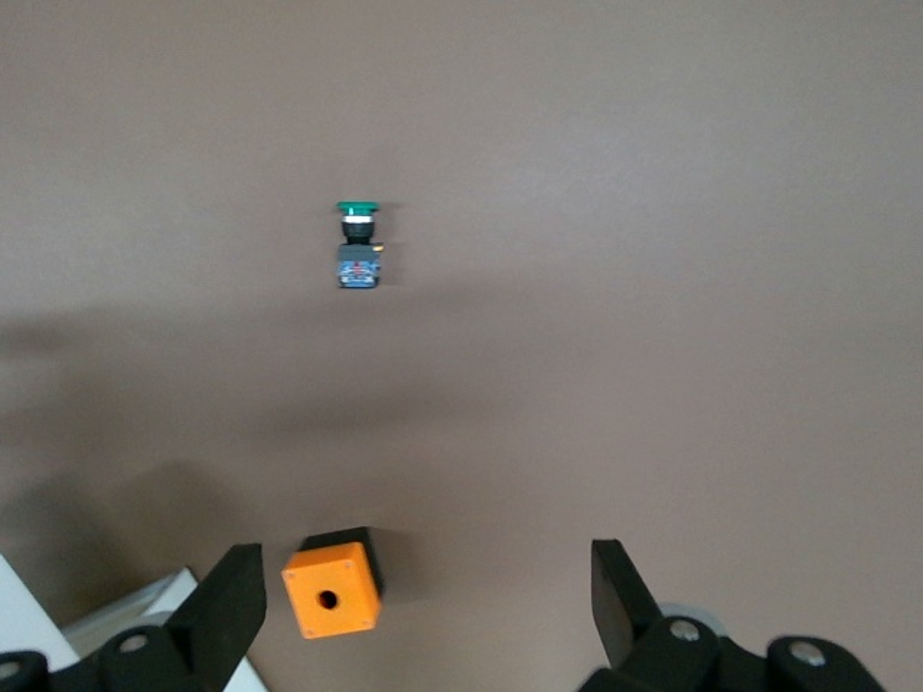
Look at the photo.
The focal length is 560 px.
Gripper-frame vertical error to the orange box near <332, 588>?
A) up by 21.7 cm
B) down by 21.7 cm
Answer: B) down by 21.7 cm
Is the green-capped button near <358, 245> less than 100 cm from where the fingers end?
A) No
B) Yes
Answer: B) Yes
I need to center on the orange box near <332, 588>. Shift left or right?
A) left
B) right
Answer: A) left
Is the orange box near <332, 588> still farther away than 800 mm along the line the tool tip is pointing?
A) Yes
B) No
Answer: B) No
